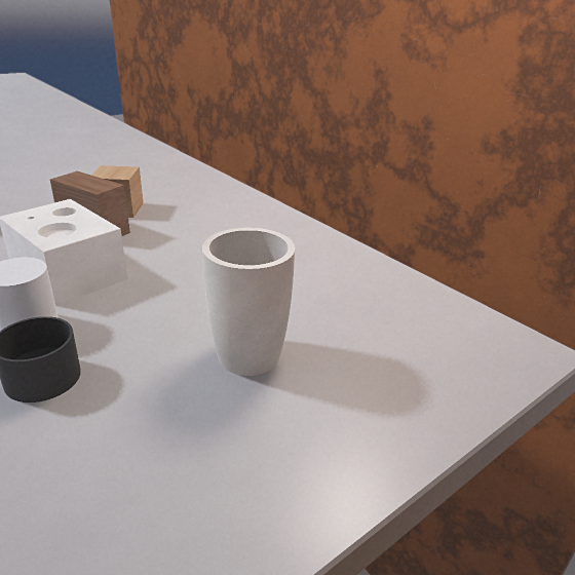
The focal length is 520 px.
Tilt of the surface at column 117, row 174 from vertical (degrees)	89
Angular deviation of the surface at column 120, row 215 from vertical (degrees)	0
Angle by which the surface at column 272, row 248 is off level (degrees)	90
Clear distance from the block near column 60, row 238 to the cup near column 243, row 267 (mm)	123
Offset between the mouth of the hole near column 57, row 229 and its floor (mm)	6
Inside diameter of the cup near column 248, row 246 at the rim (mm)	49
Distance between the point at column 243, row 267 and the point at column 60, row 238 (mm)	189
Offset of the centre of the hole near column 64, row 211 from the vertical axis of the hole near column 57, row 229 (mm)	38
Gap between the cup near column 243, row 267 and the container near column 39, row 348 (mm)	85
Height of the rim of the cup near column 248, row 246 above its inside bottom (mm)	84
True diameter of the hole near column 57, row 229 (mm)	29
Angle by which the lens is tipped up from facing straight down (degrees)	59
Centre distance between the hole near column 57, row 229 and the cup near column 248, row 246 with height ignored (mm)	187
